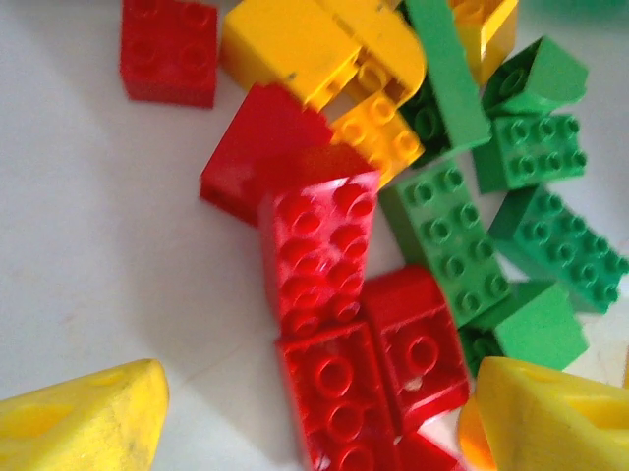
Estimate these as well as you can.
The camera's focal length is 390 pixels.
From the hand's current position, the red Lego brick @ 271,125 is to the left.
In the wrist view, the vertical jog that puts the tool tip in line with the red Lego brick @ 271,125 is 0.050 m up.
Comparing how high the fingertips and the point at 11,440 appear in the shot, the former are higher.
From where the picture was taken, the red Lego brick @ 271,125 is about 0.127 m away.
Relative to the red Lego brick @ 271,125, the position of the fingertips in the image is lower.
